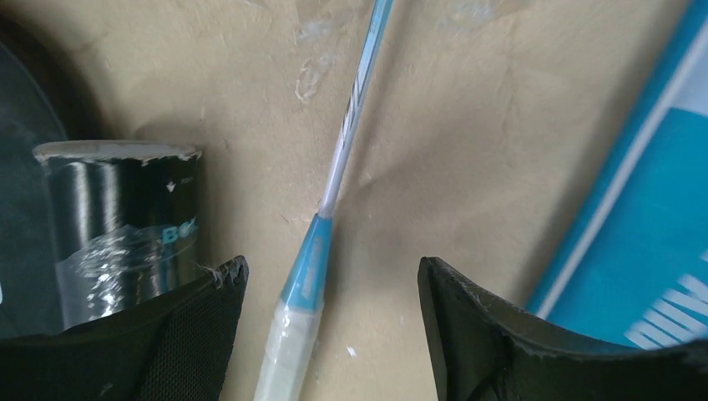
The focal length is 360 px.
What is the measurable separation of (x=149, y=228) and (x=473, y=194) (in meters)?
0.155

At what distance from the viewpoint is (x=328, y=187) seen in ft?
0.614

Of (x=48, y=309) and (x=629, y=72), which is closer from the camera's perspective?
(x=629, y=72)

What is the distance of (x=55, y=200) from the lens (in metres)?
0.162

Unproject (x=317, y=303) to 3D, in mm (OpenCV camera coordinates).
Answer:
(-21, 51, 182)

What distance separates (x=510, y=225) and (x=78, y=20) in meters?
0.274

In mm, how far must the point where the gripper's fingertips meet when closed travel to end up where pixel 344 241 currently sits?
45

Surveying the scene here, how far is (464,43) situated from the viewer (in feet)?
0.508

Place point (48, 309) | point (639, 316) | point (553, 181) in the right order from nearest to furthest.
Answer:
point (639, 316), point (553, 181), point (48, 309)

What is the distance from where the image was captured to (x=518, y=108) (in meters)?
0.154

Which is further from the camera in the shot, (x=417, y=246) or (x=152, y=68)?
(x=152, y=68)

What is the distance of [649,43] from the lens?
0.135 m

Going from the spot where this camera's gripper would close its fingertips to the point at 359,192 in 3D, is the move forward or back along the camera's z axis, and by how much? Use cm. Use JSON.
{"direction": "forward", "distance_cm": 3.6}

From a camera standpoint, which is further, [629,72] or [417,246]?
[417,246]

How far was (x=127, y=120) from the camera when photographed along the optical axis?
0.725ft

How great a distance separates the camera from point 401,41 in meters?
0.162

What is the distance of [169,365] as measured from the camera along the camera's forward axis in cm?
8.3

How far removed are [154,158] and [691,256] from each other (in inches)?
8.60

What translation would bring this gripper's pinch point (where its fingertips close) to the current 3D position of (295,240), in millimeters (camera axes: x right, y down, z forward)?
(-28, -5, 53)

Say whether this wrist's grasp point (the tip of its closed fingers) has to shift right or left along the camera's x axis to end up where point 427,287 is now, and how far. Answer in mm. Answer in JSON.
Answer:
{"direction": "right", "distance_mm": 36}

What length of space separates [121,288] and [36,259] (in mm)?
94

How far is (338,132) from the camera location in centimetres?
18.1

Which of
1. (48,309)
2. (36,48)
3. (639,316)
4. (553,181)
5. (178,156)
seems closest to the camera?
(639,316)

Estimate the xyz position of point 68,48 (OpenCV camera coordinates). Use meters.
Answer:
(-0.183, -0.098, 0.223)

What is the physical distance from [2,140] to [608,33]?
308 millimetres

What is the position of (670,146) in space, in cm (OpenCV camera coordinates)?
(10.8, -2.0, 12.3)

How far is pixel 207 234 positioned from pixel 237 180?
43 mm
